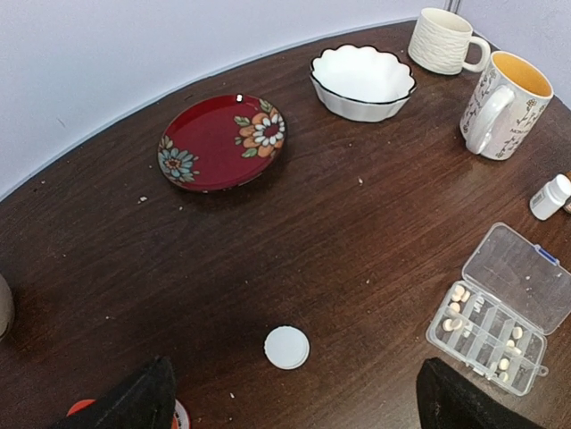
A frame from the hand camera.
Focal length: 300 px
<question>Spin the picture half a turn in its own plane. Which side of the small white bottle @ <554, 194> is the cap @ <286, 348> on then, right or left?
A. left B. right</question>
<answer>B</answer>
<question>If the image were spun a whole turn in its own plane, would the cap @ <286, 348> lie to the left or right of the small white bottle @ <554, 194>?
A. left B. right</question>
<answer>A</answer>
